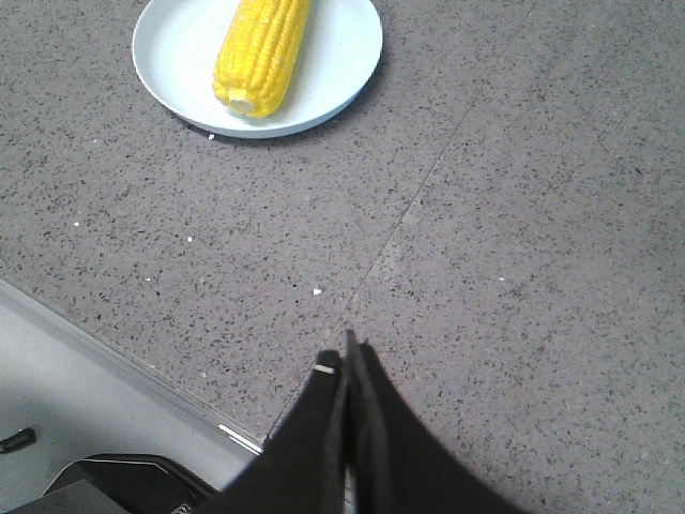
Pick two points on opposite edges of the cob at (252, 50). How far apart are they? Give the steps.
Real size: about 4.9 cm
Endpoints: (223, 42), (294, 62)
Size in the image = sqrt((294 - 223)^2 + (62 - 42)^2) = 74 px
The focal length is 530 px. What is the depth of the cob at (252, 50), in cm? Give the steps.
Distance = focal length * real size / size in the image = 530 * 4.9 / 74 = 35.1 cm
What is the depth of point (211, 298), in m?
0.316
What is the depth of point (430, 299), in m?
0.319
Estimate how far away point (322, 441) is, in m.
0.078
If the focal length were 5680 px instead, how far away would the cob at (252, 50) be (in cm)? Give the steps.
Distance = focal length * real size / size in the image = 5680 * 4.9 / 74 = 376.1 cm
